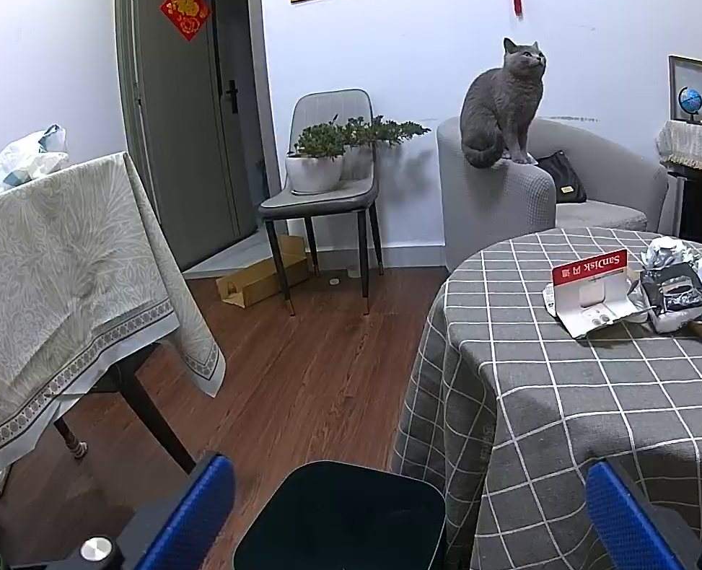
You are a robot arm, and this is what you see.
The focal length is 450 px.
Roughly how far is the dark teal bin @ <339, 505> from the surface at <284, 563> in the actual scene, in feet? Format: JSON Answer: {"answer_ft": 0.4}
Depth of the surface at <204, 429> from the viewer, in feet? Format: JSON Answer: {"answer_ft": 3.7}
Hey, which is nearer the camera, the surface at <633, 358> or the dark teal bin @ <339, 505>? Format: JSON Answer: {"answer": "surface at <633, 358>"}
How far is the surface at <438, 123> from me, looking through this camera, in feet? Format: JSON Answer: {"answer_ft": 5.8}
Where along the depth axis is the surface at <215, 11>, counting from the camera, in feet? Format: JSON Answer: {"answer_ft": 7.9}
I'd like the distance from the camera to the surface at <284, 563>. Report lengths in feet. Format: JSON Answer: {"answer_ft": 1.7}
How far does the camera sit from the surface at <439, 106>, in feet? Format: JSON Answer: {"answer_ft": 5.7}
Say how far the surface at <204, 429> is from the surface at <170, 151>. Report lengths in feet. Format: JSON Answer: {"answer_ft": 6.1}
